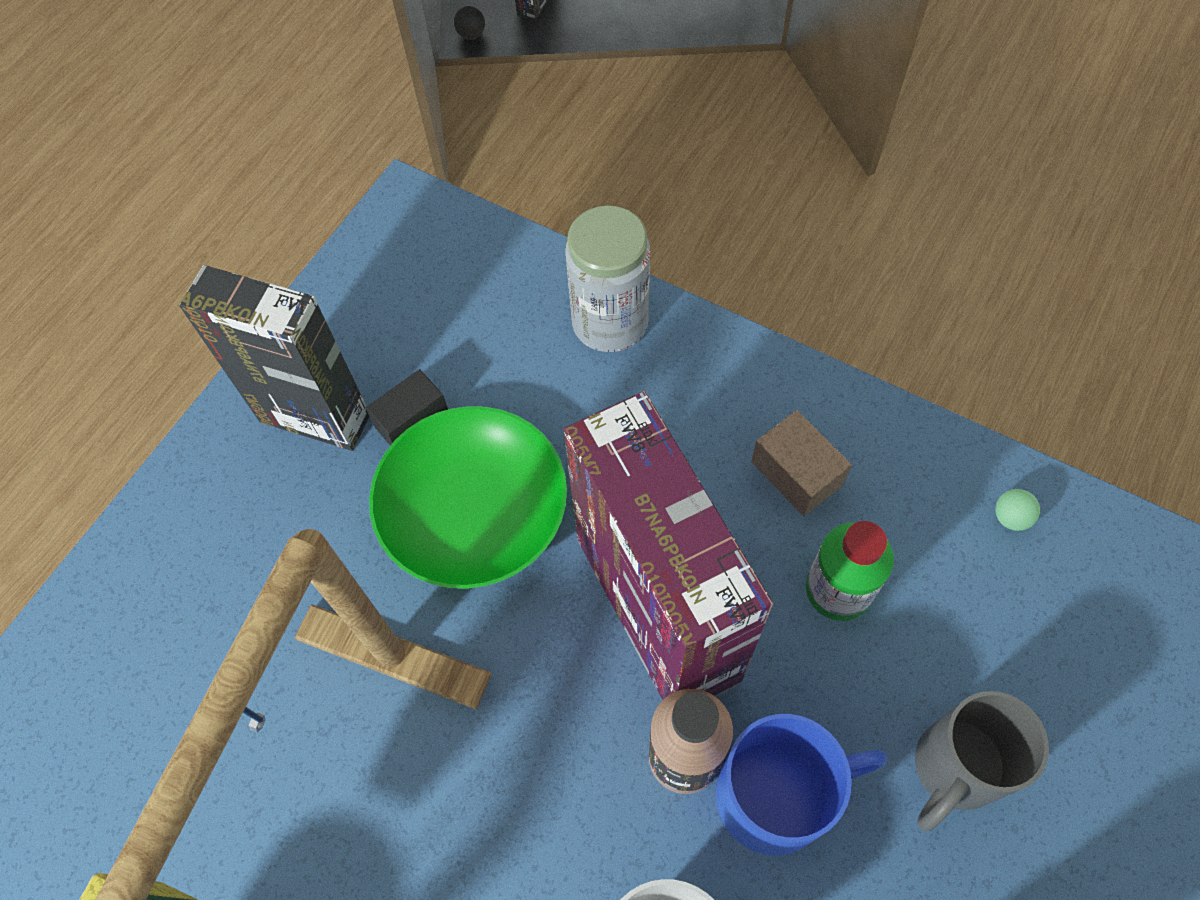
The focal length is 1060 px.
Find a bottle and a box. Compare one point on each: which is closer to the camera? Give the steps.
Bottle: pixel (689, 740), depth ≈ 68.1 cm
Box: pixel (800, 462), depth ≈ 87.5 cm
Compare the depths: 68.1 < 87.5
Closer to the camera: bottle
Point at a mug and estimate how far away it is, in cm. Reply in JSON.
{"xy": [787, 783], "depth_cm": 80.3}
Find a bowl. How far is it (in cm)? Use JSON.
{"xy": [467, 497], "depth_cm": 91.2}
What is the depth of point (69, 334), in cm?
171.4
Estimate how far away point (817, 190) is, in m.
1.800
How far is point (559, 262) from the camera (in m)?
1.020
